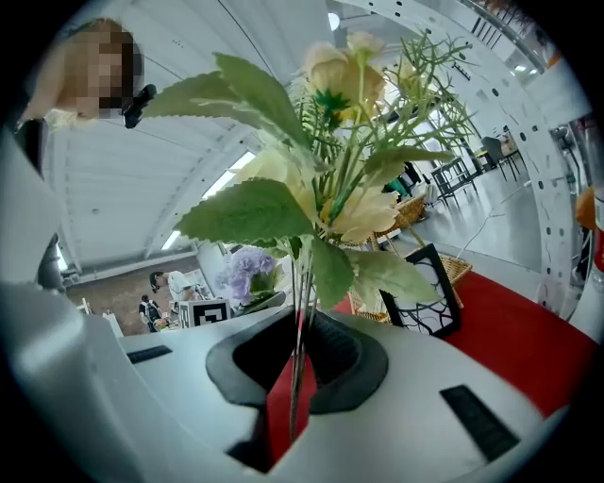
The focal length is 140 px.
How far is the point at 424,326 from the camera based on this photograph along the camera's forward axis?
0.17 m

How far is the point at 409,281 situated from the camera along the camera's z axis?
92mm

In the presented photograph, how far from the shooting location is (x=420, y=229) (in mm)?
2438

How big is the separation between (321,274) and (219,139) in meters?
2.51

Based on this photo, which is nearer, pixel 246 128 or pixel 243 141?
pixel 246 128

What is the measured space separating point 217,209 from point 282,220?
1.36 inches

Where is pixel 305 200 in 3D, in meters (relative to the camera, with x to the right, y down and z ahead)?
(0.002, -0.026, 0.093)

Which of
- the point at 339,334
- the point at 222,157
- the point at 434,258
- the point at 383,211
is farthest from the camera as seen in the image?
the point at 222,157

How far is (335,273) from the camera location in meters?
0.08

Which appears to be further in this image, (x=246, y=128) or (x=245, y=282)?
(x=246, y=128)

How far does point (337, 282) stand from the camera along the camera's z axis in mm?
84

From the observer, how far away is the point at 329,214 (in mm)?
94

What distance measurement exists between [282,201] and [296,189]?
0.02 m

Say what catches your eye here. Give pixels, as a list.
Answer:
- black-framed patterned stand (441, 294)

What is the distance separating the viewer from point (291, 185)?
0.302 feet

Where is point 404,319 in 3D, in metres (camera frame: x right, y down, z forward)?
(0.165, 0.130, 0.185)

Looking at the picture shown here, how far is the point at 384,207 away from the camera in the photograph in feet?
0.33
